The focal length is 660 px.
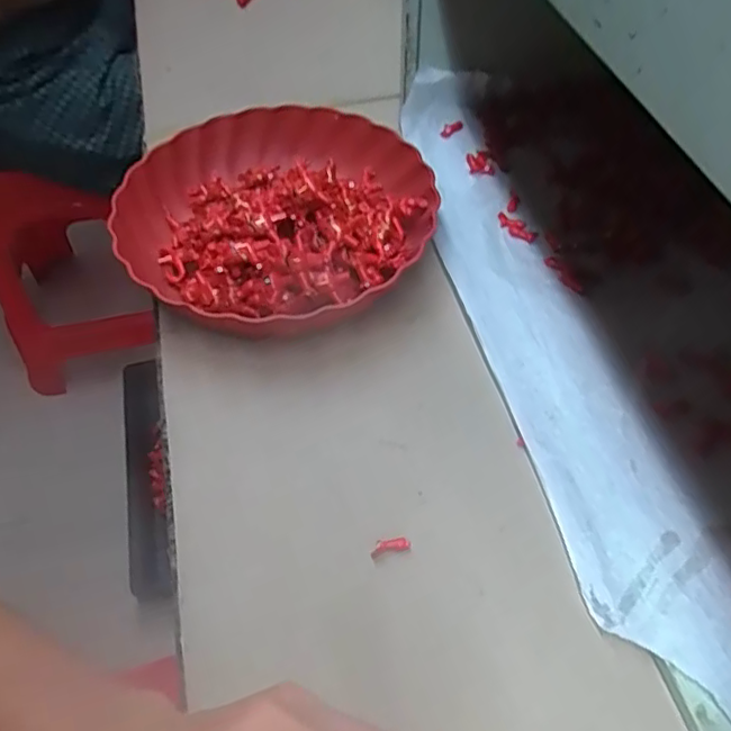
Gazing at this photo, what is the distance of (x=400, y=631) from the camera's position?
373 millimetres

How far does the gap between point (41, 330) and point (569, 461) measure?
3.716 feet

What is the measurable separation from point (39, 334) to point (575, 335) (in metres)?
1.111

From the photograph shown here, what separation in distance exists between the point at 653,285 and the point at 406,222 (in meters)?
0.191

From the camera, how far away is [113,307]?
4.982 ft

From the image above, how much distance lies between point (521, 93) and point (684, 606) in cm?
43.1

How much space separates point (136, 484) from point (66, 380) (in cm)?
30.7

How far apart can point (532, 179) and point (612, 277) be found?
116 millimetres

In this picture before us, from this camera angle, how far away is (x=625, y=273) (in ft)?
1.608

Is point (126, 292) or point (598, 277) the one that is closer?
point (598, 277)

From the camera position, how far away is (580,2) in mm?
284

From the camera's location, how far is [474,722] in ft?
1.112

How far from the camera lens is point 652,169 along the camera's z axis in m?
0.513

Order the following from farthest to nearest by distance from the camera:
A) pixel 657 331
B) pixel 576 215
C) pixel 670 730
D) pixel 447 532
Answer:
pixel 576 215 → pixel 657 331 → pixel 447 532 → pixel 670 730

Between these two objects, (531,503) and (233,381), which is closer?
(531,503)

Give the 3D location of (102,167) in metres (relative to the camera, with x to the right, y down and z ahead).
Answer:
(-0.383, -0.290, 0.973)

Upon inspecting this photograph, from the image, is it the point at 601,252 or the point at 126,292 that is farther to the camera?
the point at 126,292

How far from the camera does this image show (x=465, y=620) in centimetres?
37.0

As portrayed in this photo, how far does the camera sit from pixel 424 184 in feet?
1.723

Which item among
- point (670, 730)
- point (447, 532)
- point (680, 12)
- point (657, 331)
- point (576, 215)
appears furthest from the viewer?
point (576, 215)

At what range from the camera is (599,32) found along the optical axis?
0.911ft

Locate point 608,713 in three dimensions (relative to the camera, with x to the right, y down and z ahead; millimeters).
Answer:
(123, 176, 335)

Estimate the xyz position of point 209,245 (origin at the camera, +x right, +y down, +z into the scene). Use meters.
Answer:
(-0.110, -0.085, 0.470)
